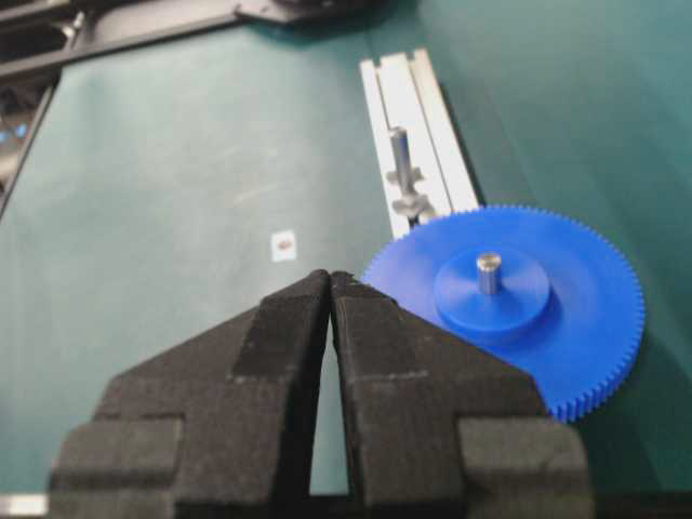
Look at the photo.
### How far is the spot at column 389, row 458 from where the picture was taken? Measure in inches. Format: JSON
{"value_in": 3.1}

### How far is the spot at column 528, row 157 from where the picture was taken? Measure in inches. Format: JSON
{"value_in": 21.0}

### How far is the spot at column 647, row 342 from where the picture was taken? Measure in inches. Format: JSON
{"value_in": 15.7}

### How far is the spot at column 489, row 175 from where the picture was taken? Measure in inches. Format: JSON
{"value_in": 20.8}

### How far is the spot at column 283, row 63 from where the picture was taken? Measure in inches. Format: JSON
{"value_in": 28.2}

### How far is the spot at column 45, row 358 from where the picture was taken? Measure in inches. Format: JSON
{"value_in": 18.9}

